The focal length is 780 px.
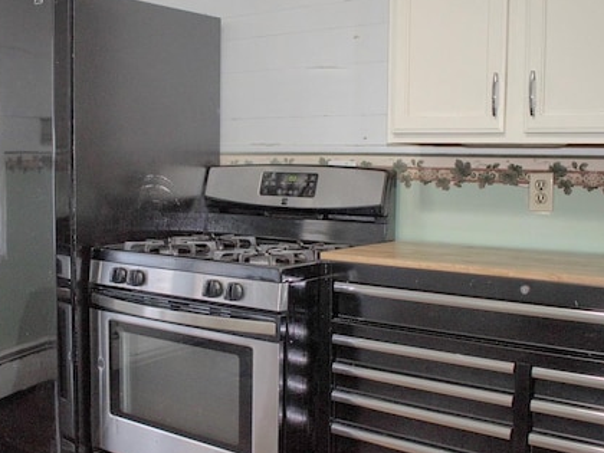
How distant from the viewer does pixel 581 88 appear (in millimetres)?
2120

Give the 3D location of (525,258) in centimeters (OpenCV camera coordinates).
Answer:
(63, 9, 227)

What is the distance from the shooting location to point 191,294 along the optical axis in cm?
236

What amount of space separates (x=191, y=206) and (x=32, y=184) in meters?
0.65

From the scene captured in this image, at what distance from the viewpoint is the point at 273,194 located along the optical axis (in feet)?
9.46

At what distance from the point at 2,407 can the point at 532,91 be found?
2.14m

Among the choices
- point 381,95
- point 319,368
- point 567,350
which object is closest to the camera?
point 567,350

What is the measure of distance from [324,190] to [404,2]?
2.32 ft

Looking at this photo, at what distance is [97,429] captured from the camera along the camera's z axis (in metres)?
2.64

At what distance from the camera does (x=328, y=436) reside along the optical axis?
2.31m

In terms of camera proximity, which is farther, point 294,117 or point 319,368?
point 294,117

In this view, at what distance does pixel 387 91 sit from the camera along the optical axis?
2.67 m

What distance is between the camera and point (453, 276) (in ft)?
6.84

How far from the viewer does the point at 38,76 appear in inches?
101

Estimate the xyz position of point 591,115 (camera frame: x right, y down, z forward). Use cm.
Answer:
(76, -29, 211)

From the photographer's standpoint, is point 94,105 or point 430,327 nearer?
point 430,327

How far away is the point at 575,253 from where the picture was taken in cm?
241

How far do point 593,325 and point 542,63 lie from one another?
0.73m

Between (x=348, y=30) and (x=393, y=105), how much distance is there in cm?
53

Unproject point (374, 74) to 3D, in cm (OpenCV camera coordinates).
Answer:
(25, -54, 277)

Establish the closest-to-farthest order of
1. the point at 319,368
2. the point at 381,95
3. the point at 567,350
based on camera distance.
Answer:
the point at 567,350, the point at 319,368, the point at 381,95

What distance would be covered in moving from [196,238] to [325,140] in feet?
1.99

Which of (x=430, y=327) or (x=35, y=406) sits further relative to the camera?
(x=35, y=406)
